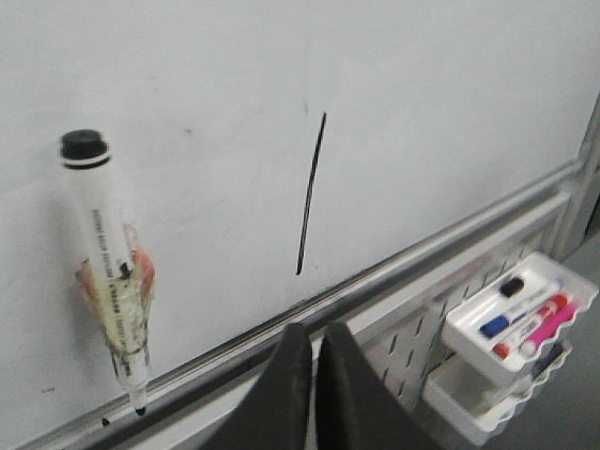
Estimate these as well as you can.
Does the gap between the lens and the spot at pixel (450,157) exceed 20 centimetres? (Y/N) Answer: Y.
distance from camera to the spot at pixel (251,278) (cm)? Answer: Roughly 29 centimetres.
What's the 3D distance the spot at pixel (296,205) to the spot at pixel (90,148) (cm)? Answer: Roughly 13 centimetres.
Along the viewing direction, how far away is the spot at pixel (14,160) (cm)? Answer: Roughly 18 centimetres.
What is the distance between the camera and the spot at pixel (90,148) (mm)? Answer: Roughly 171 millimetres.
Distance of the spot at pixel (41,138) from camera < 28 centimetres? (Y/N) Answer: Y.
